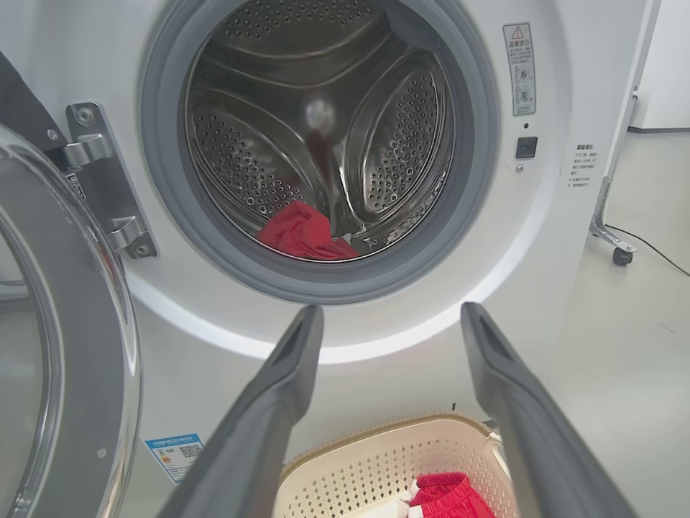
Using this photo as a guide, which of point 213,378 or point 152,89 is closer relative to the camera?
point 152,89

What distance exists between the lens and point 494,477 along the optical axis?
38.0 cm

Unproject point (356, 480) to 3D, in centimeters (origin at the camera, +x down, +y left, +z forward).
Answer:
(26.4, -1.4, 42.5)

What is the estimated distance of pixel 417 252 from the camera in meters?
0.374

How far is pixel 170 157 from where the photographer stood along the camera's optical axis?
0.305 metres

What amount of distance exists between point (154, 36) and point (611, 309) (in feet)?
3.100

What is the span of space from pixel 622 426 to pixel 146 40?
2.495 ft

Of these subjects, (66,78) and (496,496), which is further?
(496,496)

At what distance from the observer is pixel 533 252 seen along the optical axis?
366mm

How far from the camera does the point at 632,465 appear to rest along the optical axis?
1.505ft

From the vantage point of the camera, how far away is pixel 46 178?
164mm

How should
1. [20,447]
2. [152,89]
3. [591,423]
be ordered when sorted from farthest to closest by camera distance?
1. [591,423]
2. [152,89]
3. [20,447]

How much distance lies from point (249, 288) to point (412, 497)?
32.9cm

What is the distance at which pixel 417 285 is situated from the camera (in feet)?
1.293

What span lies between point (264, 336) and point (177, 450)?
0.635ft

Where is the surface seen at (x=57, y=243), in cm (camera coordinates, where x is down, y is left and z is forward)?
(-0.8, 14.2, 18.7)

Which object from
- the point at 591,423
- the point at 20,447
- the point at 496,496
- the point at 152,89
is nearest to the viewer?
the point at 20,447

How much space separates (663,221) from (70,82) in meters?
1.576

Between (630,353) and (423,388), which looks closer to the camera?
(423,388)

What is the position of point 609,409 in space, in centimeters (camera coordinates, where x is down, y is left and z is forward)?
(25.1, -43.7, 53.9)

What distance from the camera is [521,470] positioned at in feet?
0.192

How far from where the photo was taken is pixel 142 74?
0.898ft

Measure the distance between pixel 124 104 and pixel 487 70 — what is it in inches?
11.48
